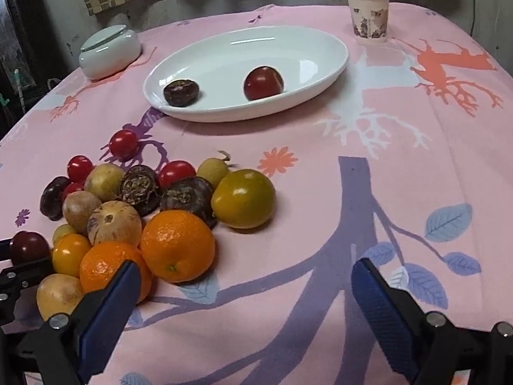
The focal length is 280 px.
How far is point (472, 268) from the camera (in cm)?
12.8
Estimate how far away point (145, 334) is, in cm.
14.7
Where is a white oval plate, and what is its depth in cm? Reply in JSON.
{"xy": [310, 58], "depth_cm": 33.8}
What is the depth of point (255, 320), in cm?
14.5
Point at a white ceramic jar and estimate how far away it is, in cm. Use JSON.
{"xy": [109, 50], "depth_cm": 45.0}
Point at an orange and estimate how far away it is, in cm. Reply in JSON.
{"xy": [177, 243], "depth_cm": 14.8}
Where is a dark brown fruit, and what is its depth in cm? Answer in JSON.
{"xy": [179, 93], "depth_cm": 29.3}
